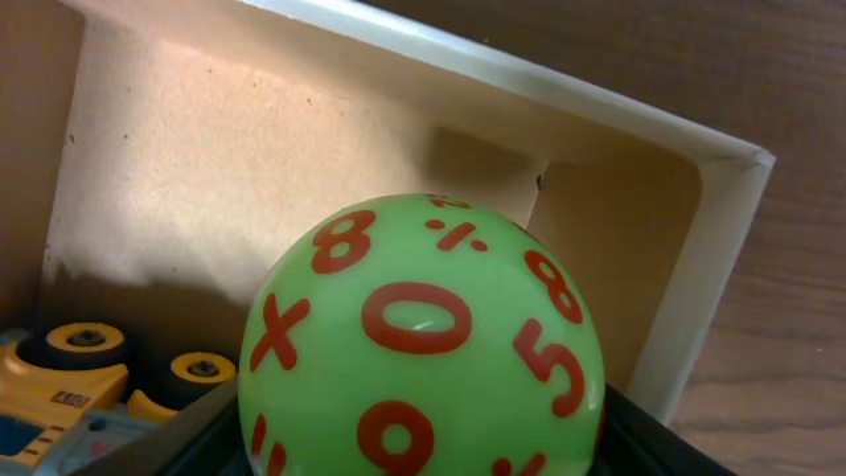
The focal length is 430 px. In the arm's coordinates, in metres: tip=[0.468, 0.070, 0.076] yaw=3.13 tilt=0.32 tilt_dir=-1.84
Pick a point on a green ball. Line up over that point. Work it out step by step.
Green ball: pixel (421, 358)
Where the gripper would land: (402, 295)
Offset right in the image ≈ -0.002 m
Offset up in the image ≈ 0.022 m (measured parallel to the ground, though from here the point appears below the landing spot)
Image right, in the arm's axes = (cos(yaw), sin(yaw)) = (cos(3.13), sin(3.13)) = (-1.000, 0.012)
Image up, in the arm's axes = (-sin(yaw), cos(yaw)) = (-0.012, -1.000)
Move = offset right × image right + offset up × image up = -0.002 × (-1.000, 0.012) + 0.022 × (-0.012, -1.000) = (0.002, -0.022) m
Target = tip + move = (0.468, 0.070) + (0.002, -0.022) = (0.470, 0.048) m
Distance to move = √(0.002² + (-0.022)²) = 0.022 m
Lined up before moving (within 0.02 m)? 0.022 ≥ 0.02, so no
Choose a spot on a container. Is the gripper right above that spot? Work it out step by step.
Container: pixel (209, 118)
Where the gripper would land: (402, 295)
Offset right in the image ≈ -0.075 m
Offset up in the image ≈ 0.071 m
Image right, in the arm's axes = (cos(yaw), sin(yaw)) = (cos(3.13), sin(3.13)) = (-1.000, 0.012)
Image up, in the arm's axes = (-sin(yaw), cos(yaw)) = (-0.012, -1.000)
Move = offset right × image right + offset up × image up = -0.075 × (-1.000, 0.012) + 0.071 × (-0.012, -1.000) = (0.074, -0.072) m
Target = tip + move = (0.468, 0.070) + (0.074, -0.072) = (0.542, -0.002) m
Distance to move = √(0.074² + (-0.072)²) = 0.103 m
Lined up (within 0.02 m)? 0.103 ≥ 0.02, so no
